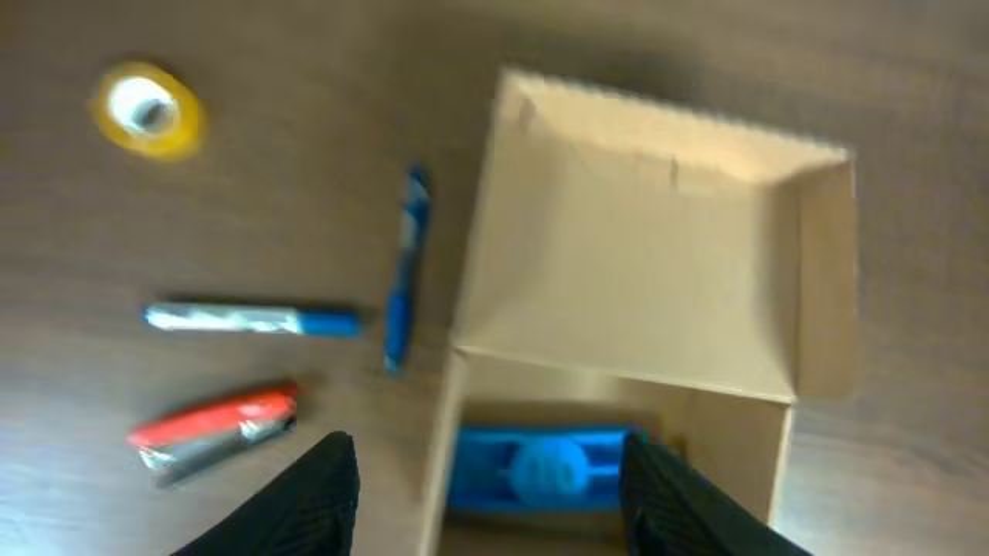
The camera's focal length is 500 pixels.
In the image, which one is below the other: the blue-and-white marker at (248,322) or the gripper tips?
the gripper tips
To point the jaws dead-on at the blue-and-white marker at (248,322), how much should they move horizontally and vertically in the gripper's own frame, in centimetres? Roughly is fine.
left by 16; down by 10
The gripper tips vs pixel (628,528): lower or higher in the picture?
higher
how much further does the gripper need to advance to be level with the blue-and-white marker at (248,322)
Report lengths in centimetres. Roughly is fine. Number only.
21
